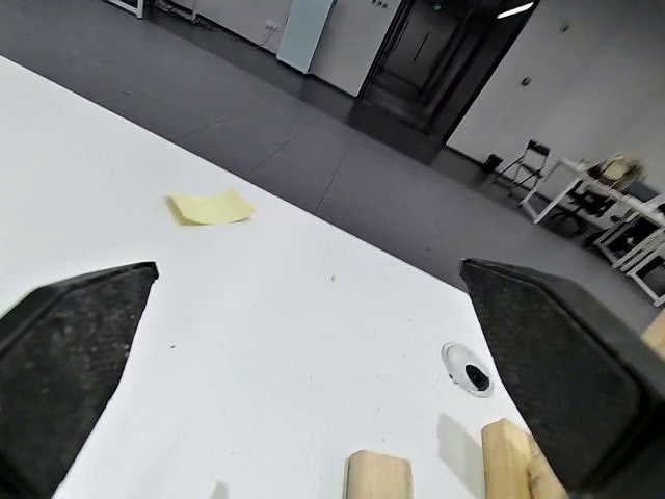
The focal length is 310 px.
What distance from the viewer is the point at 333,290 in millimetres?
332

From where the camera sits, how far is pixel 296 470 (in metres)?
0.192

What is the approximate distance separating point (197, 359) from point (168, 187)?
21.6 cm

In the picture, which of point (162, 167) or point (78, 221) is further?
point (162, 167)

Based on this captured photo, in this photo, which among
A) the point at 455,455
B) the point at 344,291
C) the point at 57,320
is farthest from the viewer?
the point at 344,291

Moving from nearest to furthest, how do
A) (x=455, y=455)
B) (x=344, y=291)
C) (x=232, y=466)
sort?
(x=232, y=466) → (x=455, y=455) → (x=344, y=291)

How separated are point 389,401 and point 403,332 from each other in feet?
0.286

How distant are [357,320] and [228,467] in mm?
169

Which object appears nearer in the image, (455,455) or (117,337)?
(117,337)

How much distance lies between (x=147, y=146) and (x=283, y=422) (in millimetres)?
370

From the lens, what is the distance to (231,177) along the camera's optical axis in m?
0.423

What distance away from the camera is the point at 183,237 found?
302 millimetres

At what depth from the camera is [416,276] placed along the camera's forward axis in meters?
0.426

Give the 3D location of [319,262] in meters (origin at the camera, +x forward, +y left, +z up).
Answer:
(0.360, 0.009, -0.002)

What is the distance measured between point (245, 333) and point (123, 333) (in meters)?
0.174

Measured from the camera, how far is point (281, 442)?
201 millimetres

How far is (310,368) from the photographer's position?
25.0cm

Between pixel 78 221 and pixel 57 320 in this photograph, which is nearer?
pixel 57 320

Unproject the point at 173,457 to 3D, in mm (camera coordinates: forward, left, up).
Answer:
(172, 84, -107)

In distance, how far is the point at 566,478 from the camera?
0.058 meters

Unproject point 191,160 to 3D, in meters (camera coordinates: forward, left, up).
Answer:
(0.413, 0.177, 0.131)

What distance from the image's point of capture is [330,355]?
26.9 cm

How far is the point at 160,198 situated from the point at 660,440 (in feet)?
1.228
